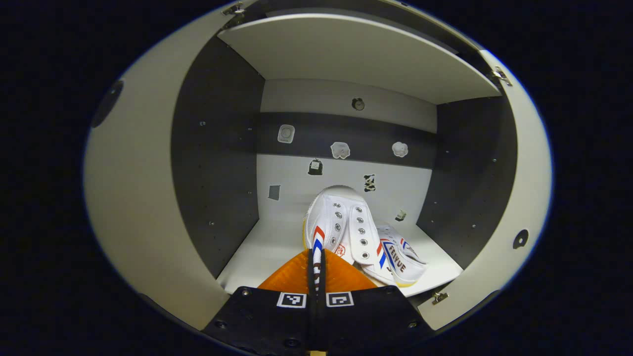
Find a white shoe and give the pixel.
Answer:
[339,222]

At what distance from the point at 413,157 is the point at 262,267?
45.6cm

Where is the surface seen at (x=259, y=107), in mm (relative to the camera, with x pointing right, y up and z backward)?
(-133, 193, -323)

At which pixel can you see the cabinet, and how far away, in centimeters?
(220,148), 20.7 centimeters

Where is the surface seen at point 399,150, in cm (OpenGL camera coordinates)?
(21.3, 8.3, -35.5)

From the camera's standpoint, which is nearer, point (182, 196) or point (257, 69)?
point (182, 196)

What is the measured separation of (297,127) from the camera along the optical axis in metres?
0.342

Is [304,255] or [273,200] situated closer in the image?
[304,255]

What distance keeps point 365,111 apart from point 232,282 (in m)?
0.478

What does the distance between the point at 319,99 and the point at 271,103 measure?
0.376 ft

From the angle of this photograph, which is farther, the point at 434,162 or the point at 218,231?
the point at 434,162

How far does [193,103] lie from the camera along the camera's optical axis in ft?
0.389

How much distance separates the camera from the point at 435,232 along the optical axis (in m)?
0.315

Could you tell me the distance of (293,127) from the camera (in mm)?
342

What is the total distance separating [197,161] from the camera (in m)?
0.156

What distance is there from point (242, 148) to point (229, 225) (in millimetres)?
170

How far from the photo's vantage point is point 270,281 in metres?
0.083

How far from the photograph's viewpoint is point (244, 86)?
22.5 centimetres

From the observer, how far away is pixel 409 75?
8.46 inches
